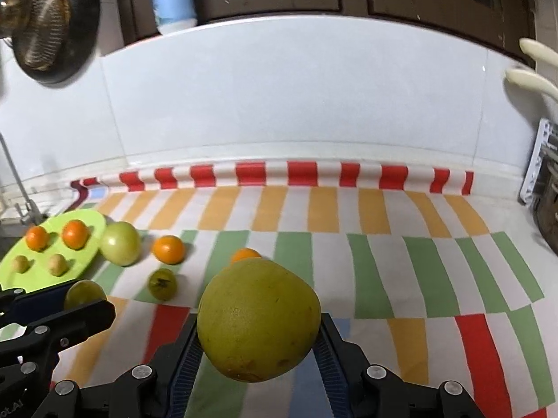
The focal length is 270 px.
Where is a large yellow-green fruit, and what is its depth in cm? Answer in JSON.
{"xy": [258, 313], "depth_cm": 8.8}
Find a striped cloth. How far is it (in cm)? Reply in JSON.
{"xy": [418, 276], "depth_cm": 24.0}
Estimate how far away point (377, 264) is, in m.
0.26
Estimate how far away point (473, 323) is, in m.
0.18
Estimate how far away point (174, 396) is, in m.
0.07
